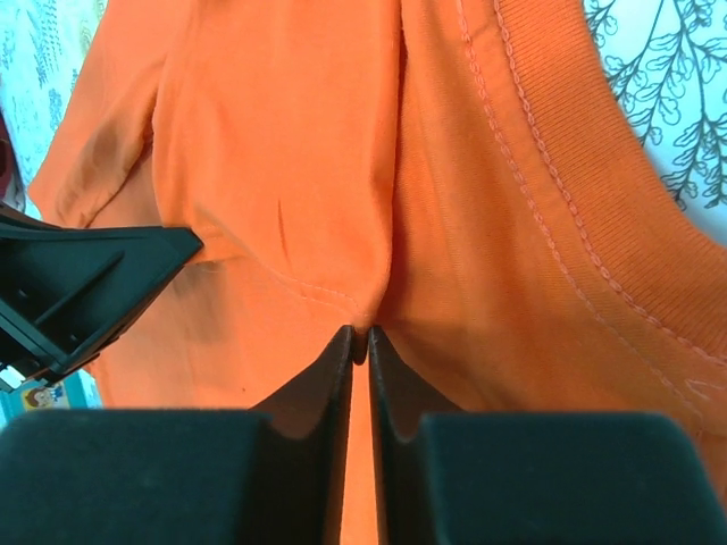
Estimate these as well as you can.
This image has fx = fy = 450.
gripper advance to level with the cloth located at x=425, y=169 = 2.3 cm
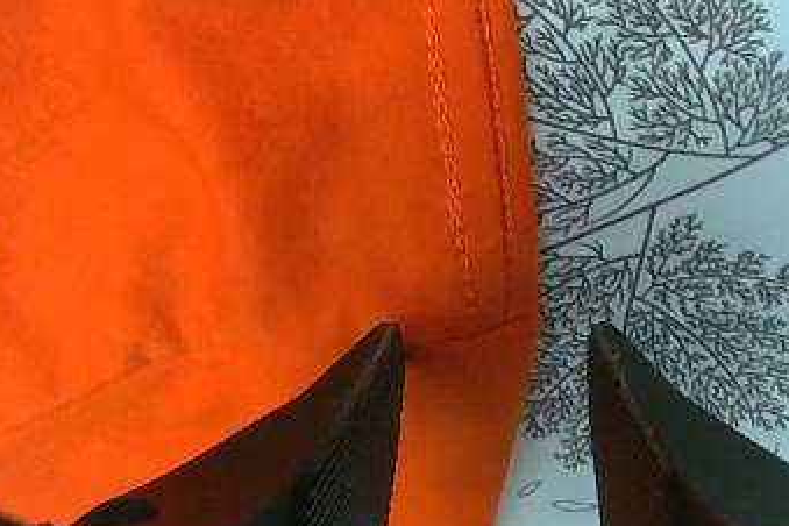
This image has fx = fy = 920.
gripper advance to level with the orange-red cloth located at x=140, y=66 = 3.0 cm
